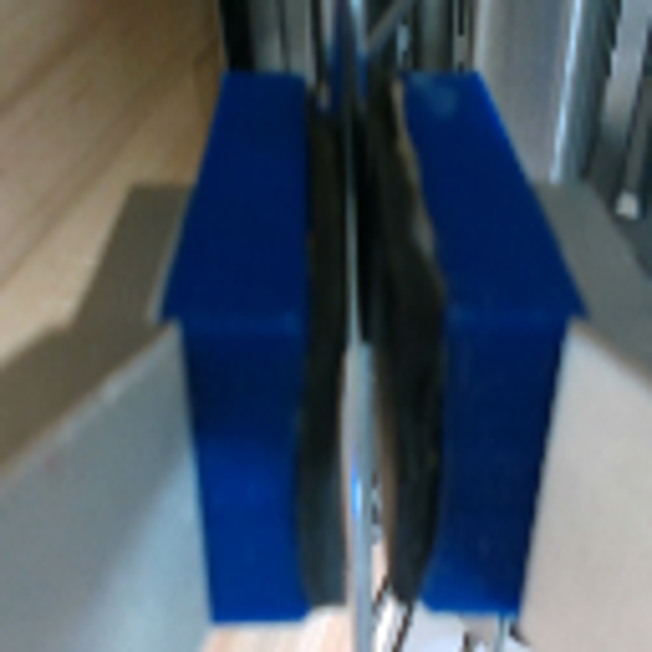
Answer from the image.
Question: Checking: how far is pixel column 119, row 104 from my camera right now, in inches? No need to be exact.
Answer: approximately 6 inches

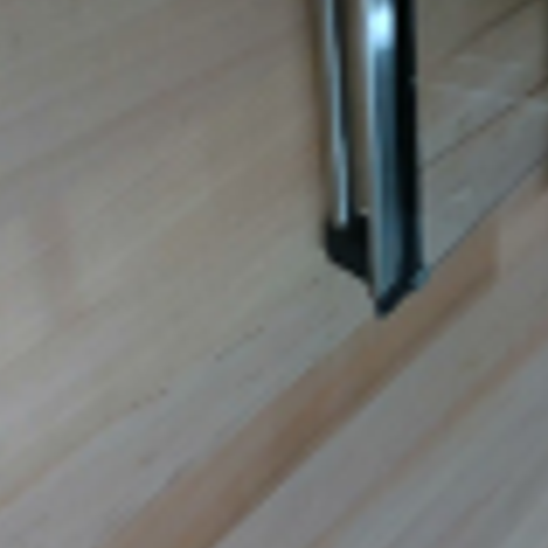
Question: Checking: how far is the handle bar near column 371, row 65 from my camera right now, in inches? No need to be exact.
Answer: approximately 13 inches

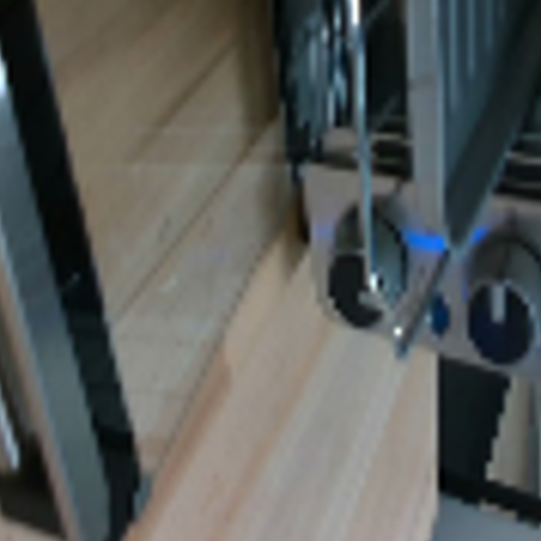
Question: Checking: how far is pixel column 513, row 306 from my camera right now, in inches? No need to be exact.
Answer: approximately 12 inches

